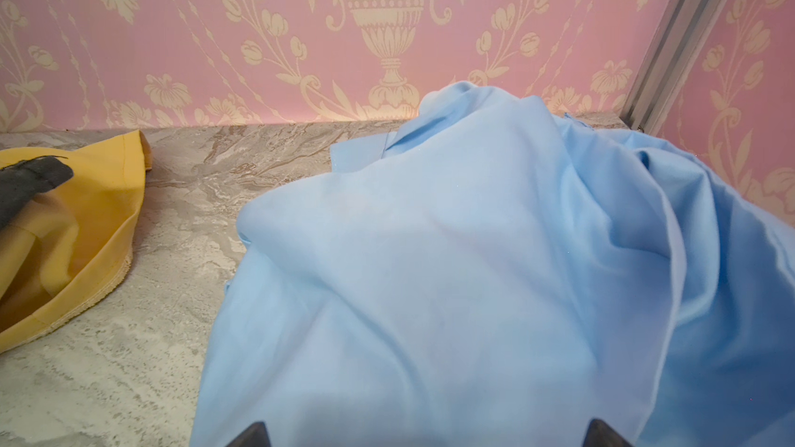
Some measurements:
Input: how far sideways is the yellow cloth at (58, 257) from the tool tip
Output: 22.6cm to the left
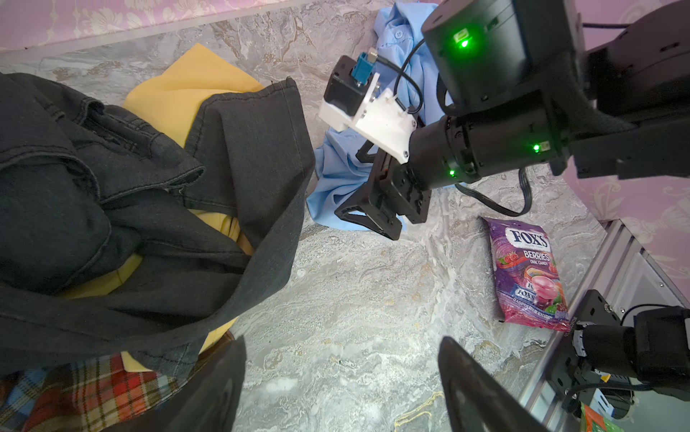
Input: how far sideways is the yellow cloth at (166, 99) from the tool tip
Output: 19.4cm to the left
